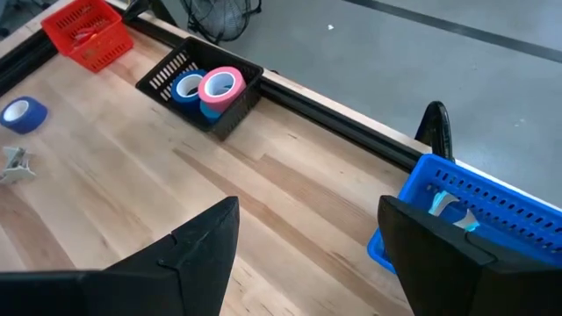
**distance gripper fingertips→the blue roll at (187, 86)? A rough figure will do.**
That's about 380 millimeters.

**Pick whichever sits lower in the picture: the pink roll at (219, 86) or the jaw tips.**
In the picture, the jaw tips appear lower than the pink roll at (219, 86).

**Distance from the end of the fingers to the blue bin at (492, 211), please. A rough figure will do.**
About 237 millimeters from the blue bin at (492, 211).

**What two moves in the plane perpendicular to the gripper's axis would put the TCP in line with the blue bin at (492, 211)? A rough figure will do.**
Move the gripper 180 millimeters right and 82 millimeters down.

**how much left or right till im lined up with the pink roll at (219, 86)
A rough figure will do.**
Close to 102 millimeters left.

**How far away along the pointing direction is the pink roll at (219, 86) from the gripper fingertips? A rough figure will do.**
Something like 305 millimeters.

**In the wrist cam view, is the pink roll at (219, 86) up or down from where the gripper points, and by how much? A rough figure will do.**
The pink roll at (219, 86) is 11 millimeters up.

